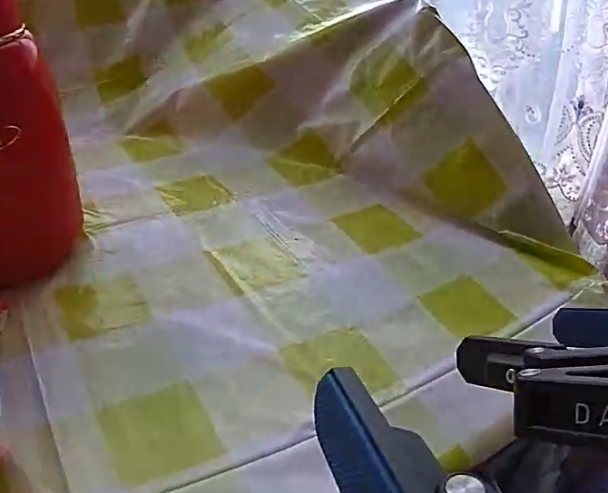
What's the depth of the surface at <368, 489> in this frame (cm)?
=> Close to 9.4 centimetres.
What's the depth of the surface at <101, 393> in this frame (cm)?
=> Close to 29.0 centimetres.
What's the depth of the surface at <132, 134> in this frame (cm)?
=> Close to 56.9 centimetres.
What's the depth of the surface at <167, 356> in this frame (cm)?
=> Close to 32.1 centimetres.
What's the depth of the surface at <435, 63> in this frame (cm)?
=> Close to 47.1 centimetres.
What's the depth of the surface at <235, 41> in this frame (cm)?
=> Close to 58.6 centimetres.
